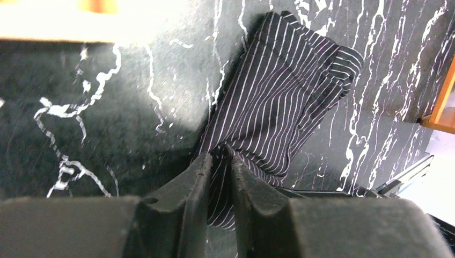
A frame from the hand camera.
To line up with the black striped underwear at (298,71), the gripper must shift right.
